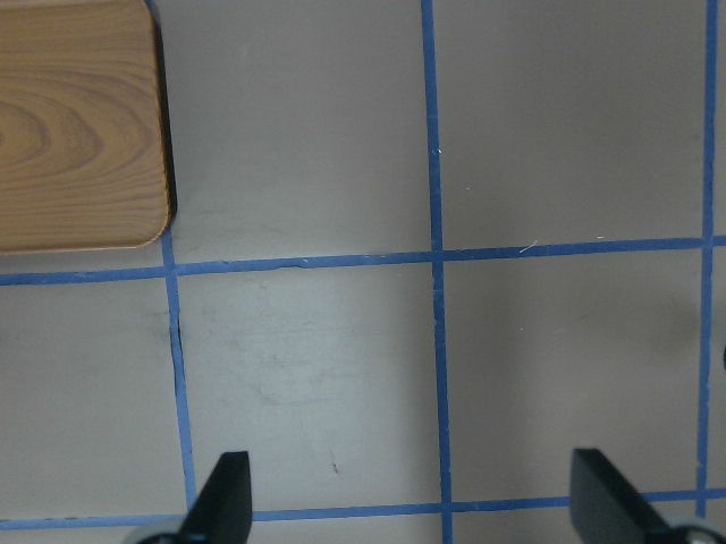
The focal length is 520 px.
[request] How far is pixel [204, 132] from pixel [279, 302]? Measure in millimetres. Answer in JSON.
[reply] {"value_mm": 163}
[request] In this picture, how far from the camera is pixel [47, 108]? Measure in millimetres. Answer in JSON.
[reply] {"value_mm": 455}
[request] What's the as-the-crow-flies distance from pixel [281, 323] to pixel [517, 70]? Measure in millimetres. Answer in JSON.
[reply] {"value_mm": 303}
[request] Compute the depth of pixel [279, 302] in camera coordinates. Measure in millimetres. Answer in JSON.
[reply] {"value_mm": 475}
